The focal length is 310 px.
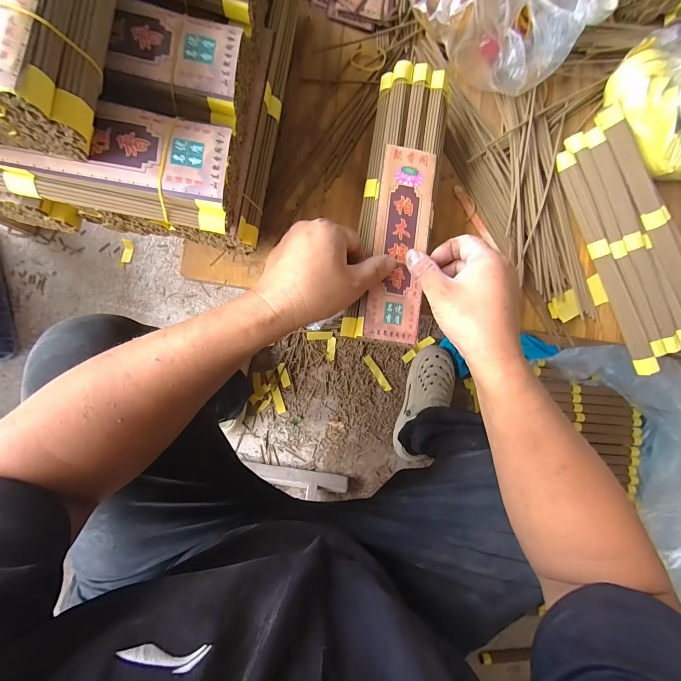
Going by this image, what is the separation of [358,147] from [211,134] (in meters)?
0.21

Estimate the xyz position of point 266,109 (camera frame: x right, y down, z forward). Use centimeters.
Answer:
(-7.5, -23.5, 31.7)

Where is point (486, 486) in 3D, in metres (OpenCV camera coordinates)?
(0.178, 0.178, 0.380)

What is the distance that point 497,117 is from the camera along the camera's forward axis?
41.5 cm

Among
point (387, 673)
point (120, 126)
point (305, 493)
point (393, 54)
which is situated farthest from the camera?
point (305, 493)

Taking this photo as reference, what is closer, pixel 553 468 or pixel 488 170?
pixel 553 468

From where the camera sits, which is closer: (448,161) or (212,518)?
(212,518)

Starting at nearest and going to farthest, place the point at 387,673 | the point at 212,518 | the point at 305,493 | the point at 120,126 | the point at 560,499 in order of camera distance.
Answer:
1. the point at 387,673
2. the point at 120,126
3. the point at 560,499
4. the point at 212,518
5. the point at 305,493

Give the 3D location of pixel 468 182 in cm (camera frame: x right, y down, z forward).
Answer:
(16.6, -20.6, 40.6)

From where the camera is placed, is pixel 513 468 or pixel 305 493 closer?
pixel 513 468

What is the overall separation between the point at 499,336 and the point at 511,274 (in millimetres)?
61

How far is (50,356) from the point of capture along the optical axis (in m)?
0.27

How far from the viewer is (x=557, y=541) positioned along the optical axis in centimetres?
26.5

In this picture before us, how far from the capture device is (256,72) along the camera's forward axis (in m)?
0.30

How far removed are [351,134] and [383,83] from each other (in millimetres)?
63

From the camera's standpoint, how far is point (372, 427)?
0.81 meters

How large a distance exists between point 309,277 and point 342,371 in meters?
0.56

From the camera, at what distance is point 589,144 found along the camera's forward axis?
1.327ft

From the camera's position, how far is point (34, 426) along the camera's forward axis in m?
0.21

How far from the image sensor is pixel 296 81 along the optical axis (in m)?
0.39

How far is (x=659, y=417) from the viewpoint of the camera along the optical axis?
656 mm

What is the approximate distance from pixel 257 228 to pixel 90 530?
1.110 feet

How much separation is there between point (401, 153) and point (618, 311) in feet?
1.17
